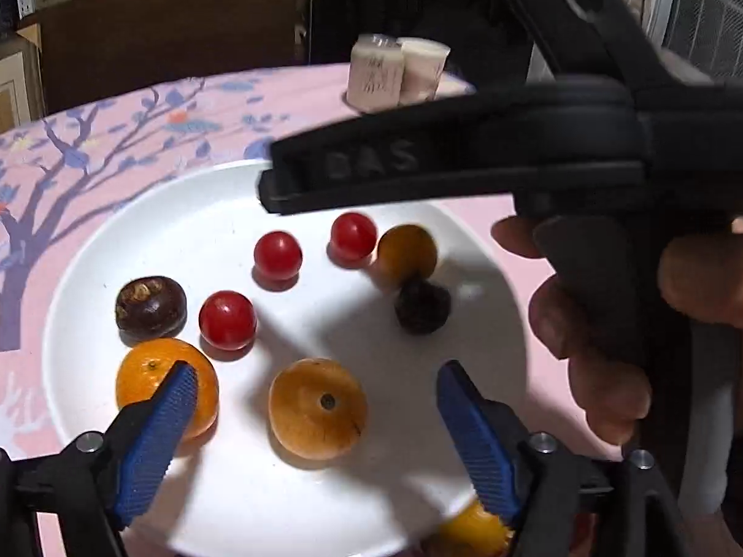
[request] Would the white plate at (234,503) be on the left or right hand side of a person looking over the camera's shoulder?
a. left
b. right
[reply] a. left
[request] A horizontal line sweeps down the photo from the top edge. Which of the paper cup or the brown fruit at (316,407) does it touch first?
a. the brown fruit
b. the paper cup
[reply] b. the paper cup
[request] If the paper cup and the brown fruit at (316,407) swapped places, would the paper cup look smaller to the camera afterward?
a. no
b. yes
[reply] a. no
